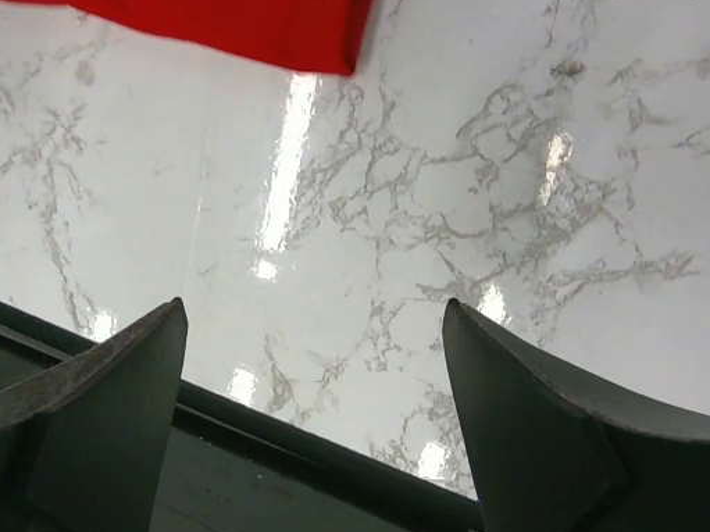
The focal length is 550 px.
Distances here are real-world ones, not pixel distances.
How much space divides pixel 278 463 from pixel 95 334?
14.5 centimetres

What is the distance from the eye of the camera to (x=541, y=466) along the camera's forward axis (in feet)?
0.294

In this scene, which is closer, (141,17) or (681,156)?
(681,156)

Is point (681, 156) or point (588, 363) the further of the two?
point (588, 363)

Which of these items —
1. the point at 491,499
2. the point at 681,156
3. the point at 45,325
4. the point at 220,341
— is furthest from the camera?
the point at 45,325

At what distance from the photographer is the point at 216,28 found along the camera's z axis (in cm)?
25.3

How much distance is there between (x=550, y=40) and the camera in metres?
0.228

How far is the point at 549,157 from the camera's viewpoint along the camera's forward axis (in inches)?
9.58

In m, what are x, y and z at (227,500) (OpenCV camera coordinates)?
(-0.084, 0.154, 0.359)

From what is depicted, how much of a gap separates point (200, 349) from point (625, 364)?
230 mm

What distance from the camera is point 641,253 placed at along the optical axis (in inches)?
9.77

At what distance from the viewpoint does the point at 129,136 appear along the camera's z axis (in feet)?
0.956

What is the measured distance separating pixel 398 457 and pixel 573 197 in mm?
173

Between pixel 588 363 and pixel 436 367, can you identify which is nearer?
pixel 588 363

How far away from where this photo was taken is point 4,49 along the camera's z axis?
292mm

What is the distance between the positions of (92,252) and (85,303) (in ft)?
0.124

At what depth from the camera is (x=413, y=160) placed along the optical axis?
25.8 cm

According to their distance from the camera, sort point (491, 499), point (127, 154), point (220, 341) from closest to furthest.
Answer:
point (491, 499), point (127, 154), point (220, 341)

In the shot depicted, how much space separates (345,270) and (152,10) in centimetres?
16.3

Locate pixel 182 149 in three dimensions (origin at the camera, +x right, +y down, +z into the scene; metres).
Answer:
(-0.093, -0.063, 0.286)

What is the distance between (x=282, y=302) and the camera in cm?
30.2

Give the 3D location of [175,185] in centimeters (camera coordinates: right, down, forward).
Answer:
(-10.0, -4.5, 29.4)

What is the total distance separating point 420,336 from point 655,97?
152mm
